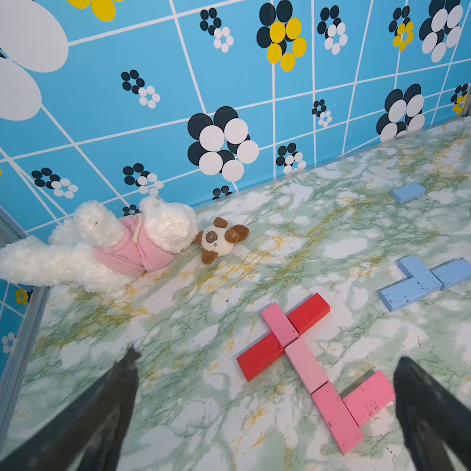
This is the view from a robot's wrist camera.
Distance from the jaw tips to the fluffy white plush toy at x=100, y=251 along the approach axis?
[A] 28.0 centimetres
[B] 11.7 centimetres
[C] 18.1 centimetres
A

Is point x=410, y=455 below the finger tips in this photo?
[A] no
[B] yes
B

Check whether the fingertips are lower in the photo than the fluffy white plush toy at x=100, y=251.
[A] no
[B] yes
B

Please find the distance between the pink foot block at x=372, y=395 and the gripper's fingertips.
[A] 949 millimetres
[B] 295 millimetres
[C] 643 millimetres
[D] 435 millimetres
B

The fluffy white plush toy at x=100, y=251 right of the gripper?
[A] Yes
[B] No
B

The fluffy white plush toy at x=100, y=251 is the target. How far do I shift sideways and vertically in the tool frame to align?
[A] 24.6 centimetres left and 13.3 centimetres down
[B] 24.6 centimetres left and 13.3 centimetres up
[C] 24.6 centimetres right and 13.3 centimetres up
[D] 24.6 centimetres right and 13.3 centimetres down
A

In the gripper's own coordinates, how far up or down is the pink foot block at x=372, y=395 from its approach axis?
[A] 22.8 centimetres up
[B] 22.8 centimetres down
B

